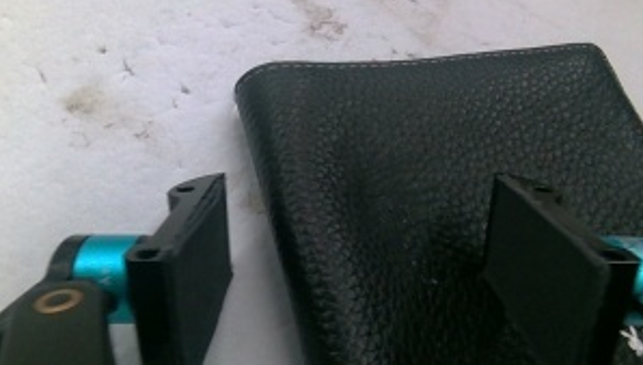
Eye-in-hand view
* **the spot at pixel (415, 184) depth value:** 0.10 metres
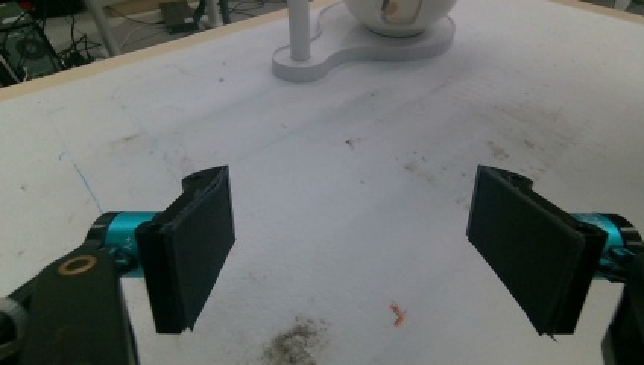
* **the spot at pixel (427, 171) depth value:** 0.25 metres
